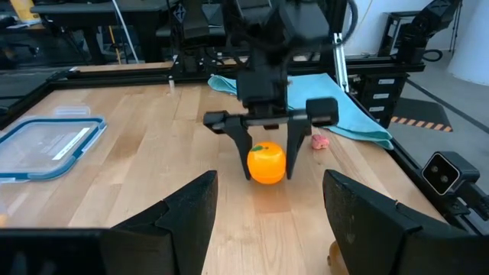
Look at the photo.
What's the depth to the orange fruit at pixel [265, 161]? [centimeters] Leave out the unit.
=> 31
Set the gripper width for the orange fruit at pixel [265, 161]: how wide is it? [centimeters] Leave out the unit.
=> 5
